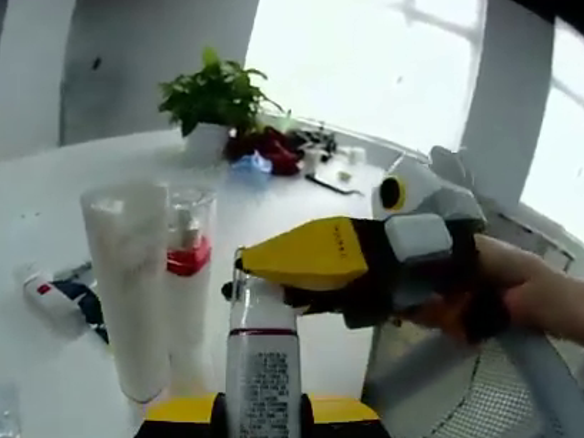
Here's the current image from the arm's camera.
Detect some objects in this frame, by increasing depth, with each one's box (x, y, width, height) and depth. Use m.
white tube: [81, 183, 87, 219]; 0.128 m
white tube: [14, 263, 72, 68]; 0.266 m
green potted plant: [158, 47, 120, 114]; 0.791 m

